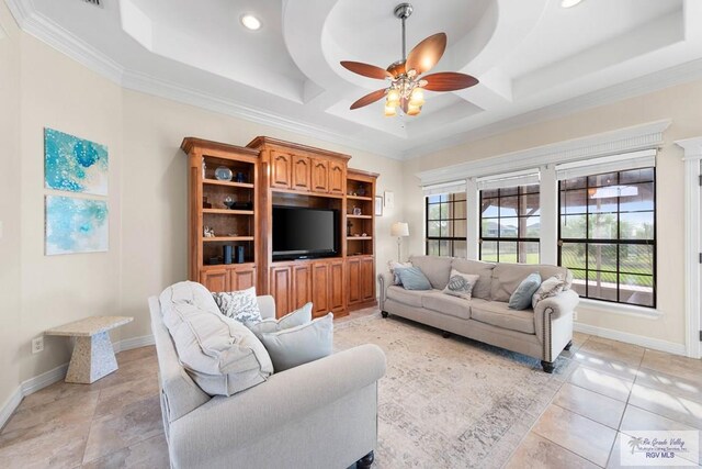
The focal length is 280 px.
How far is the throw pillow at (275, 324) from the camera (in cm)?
160.4
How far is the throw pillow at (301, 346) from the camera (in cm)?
140.5
